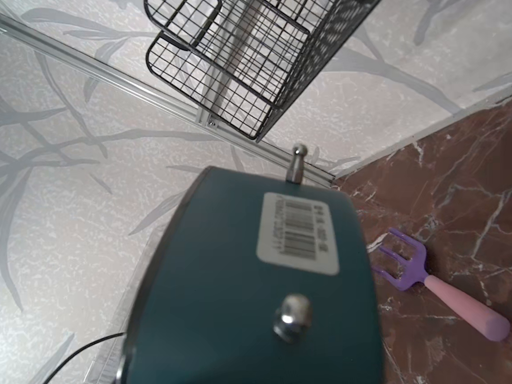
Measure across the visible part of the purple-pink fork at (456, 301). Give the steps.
Real size ≈ 21.3 cm
Endpoints: (384, 246), (504, 338)
Size in the image = √((504 − 384)² + (338 − 246)²) = 151 px
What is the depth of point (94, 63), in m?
0.775
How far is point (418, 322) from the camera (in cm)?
40.3
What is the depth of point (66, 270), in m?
0.704
